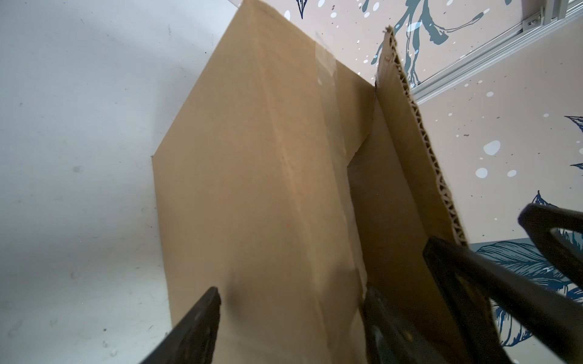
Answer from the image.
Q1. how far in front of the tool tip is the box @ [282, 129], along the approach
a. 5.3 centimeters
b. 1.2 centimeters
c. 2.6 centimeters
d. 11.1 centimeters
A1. b.

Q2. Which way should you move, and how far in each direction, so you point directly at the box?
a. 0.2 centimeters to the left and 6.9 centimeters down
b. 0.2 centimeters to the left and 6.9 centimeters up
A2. b.

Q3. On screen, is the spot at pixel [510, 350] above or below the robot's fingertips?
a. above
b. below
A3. b.

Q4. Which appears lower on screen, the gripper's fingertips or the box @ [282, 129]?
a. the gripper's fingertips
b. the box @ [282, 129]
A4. a.

